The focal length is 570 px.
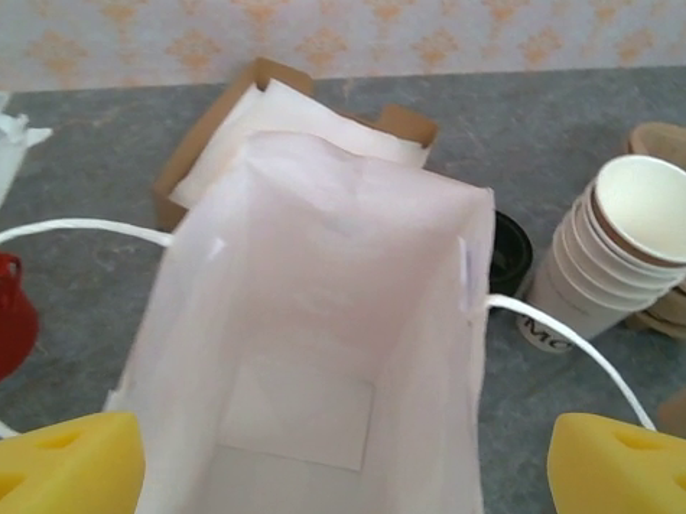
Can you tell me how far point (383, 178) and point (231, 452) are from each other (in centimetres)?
26.9

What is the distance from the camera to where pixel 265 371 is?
18.30 inches

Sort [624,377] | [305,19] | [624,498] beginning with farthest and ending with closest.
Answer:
[305,19] > [624,377] > [624,498]

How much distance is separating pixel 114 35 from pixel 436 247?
468 millimetres

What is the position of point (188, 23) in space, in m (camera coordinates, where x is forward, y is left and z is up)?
(0.583, 0.163, 0.245)

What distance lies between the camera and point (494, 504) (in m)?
0.436

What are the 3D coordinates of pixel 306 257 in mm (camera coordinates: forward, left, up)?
(322, 20, 0)

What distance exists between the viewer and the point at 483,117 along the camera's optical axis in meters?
0.675

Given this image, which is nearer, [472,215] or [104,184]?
[472,215]

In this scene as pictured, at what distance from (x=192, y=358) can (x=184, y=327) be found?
38 millimetres

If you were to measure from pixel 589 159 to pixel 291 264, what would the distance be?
474 mm

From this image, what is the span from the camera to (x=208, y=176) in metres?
0.538

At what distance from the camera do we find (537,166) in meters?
0.642

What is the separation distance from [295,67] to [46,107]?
0.899ft

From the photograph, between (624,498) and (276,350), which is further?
(276,350)

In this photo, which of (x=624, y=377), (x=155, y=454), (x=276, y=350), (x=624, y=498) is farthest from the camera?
(x=624, y=377)

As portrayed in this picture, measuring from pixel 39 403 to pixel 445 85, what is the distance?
552mm

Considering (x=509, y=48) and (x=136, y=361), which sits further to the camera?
(x=509, y=48)

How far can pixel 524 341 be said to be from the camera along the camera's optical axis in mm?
516

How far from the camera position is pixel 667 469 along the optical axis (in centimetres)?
7.2

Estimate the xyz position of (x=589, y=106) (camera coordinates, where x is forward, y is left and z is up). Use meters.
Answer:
(0.717, -0.316, 0.193)

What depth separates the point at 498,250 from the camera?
51.2 centimetres

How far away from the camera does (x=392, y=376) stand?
1.346ft
